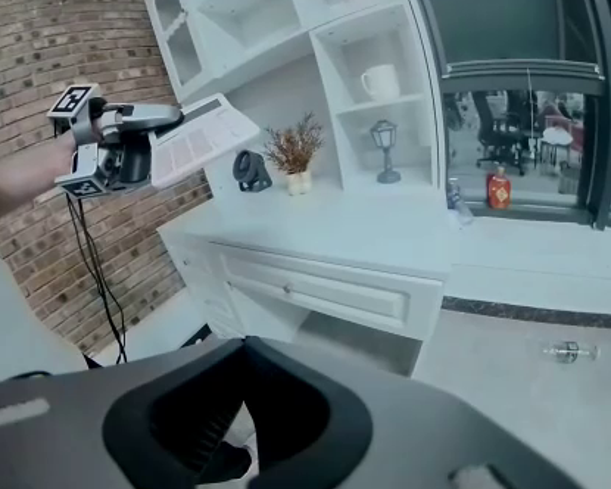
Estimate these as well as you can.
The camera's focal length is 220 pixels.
1. Determine whether pixel [317, 52] is positioned at a distance of less than 30 centimetres from the camera. Reply YES or NO.
NO
2. Determine whether the calculator located at [206, 136] is positioned at a distance of less than 30 centimetres from the camera. Reply YES or NO.
YES
3. Determine whether pixel [414, 287] is positioned at a distance of less than 16 centimetres from the camera. Reply YES or NO.
NO
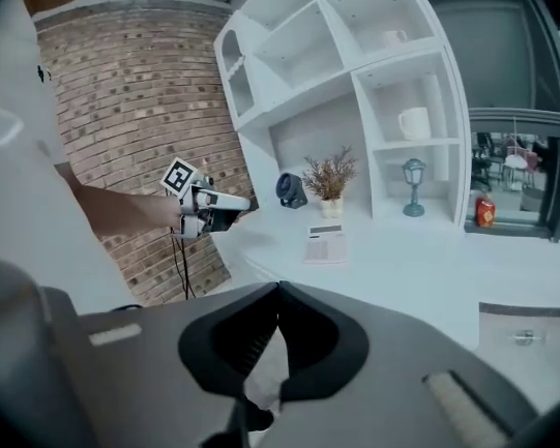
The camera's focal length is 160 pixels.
4. Determine whether the calculator located at [326, 242] is positioned at a distance of less than 70 centimetres from the camera. Reply YES or NO.
YES
5. Determine whether pixel [226, 199] is positioned at a distance of less than 20 centimetres from the camera. Reply YES or NO.
NO
6. Determine whether pixel [316, 209] is positioned at a distance of less than 200 centimetres from the camera. Reply YES or NO.
YES
